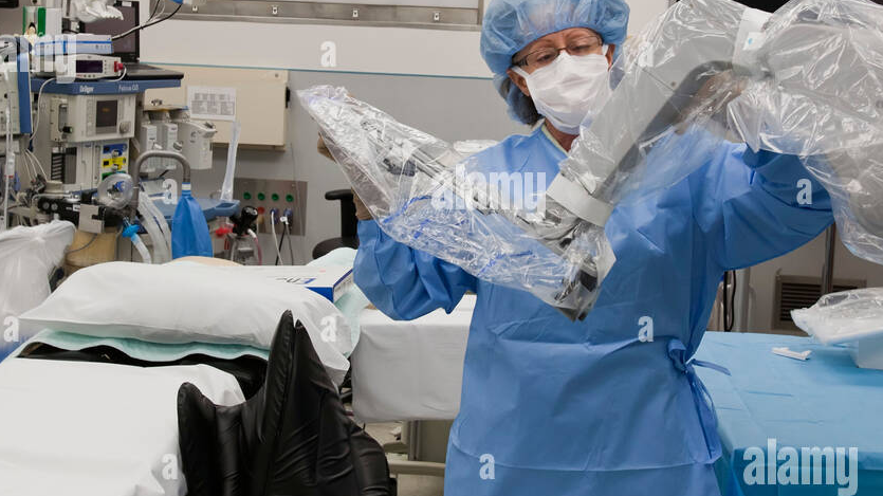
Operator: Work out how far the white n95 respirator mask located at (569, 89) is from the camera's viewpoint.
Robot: 7.0 ft.
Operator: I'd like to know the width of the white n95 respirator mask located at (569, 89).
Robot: 0.4 ft.
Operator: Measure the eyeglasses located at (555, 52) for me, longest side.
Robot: 0.4 ft.
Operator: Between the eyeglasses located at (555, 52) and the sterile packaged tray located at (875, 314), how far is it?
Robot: 3.5 ft.
